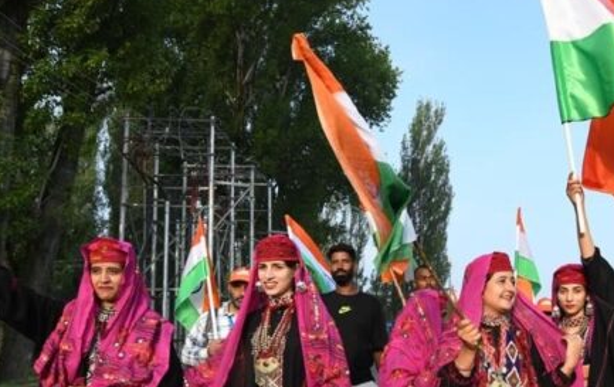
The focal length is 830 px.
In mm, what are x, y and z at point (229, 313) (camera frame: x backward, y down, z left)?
(-7612, 1084, 676)

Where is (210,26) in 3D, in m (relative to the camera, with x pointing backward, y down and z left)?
(-25.58, -4.83, 2.69)

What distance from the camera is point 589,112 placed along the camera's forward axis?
4020 millimetres

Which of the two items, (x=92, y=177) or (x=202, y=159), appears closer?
(x=202, y=159)

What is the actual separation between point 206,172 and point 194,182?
109cm

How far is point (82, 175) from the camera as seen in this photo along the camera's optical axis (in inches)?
1371

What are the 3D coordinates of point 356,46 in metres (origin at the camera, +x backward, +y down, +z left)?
(-28.38, -4.89, -1.73)

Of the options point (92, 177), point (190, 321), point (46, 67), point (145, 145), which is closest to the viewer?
point (190, 321)

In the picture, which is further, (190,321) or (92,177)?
(92,177)

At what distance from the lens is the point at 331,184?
1095 inches

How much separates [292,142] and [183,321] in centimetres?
1694

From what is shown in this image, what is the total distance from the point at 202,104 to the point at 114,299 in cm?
2131

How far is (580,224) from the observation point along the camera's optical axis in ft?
11.6

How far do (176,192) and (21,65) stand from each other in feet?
36.9

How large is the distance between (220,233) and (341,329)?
19738mm

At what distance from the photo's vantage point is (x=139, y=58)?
15604mm

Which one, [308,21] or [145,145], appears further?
[308,21]

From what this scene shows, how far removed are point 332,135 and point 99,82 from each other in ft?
37.2

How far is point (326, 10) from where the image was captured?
90.2 feet

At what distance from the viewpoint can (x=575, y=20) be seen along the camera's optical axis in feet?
13.8

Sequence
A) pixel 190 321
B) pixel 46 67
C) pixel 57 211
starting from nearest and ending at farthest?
pixel 190 321 → pixel 46 67 → pixel 57 211

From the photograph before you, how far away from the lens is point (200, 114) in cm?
2462

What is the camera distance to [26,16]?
586 inches
